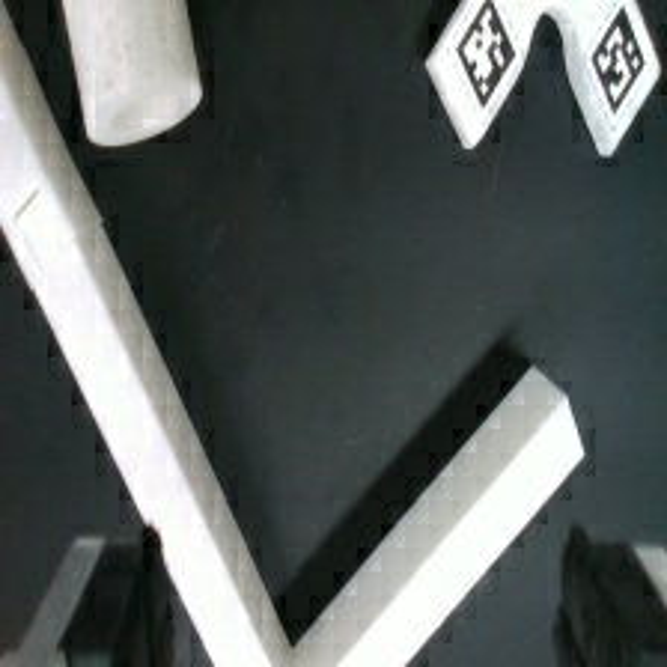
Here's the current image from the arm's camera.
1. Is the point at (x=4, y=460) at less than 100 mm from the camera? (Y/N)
N
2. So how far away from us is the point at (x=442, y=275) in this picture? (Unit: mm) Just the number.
234
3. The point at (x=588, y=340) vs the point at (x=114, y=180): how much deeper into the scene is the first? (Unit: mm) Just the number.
39
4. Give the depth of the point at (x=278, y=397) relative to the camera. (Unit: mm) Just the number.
232
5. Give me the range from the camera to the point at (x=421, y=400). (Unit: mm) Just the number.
241
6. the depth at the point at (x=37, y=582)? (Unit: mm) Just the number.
227
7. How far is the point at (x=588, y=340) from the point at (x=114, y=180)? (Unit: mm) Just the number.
238
